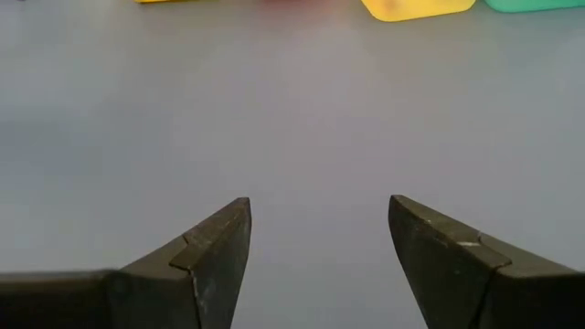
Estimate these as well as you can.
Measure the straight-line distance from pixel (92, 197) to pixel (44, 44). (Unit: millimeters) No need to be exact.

198 millimetres.

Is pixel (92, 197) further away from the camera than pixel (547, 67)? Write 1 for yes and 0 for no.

0

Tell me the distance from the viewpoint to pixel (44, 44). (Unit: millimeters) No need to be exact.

280 millimetres.

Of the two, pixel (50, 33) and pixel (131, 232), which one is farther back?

Pixel (50, 33).

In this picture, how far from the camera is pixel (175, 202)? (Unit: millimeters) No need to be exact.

184 millimetres.

